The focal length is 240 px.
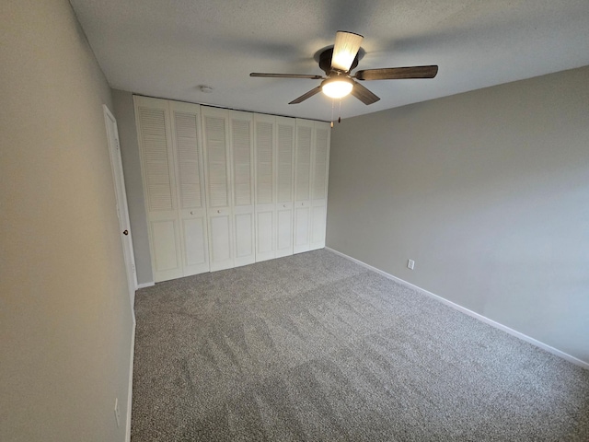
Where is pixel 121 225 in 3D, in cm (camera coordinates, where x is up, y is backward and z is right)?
(-4, -233, -169)

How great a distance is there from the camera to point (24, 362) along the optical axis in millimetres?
482

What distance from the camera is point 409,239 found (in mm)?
3215

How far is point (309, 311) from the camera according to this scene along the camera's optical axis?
8.70ft

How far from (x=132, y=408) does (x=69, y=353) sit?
1.23 meters

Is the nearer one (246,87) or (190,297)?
(246,87)

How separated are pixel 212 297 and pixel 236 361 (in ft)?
3.56

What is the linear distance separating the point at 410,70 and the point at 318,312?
231 cm

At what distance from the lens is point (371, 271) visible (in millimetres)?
3730

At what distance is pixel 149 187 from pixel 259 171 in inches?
59.1

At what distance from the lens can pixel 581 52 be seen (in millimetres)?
1636

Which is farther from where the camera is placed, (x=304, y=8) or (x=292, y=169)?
(x=292, y=169)

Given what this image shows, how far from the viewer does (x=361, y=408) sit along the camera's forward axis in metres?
1.60

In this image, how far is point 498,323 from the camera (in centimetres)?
248

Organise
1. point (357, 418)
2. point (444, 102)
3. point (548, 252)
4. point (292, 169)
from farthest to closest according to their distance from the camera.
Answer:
point (292, 169)
point (444, 102)
point (548, 252)
point (357, 418)

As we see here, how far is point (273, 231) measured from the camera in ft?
13.3

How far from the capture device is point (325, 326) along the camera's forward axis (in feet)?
7.92

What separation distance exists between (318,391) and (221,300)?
5.10 feet

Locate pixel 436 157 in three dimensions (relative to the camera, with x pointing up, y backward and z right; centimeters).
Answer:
(74, -281, 168)

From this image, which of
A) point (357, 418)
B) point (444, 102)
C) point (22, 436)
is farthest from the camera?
point (444, 102)

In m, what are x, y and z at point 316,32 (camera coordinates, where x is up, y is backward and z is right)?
(1.16, -1.47, 0.13)

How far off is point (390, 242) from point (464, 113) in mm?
1767

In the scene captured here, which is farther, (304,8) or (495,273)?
(495,273)
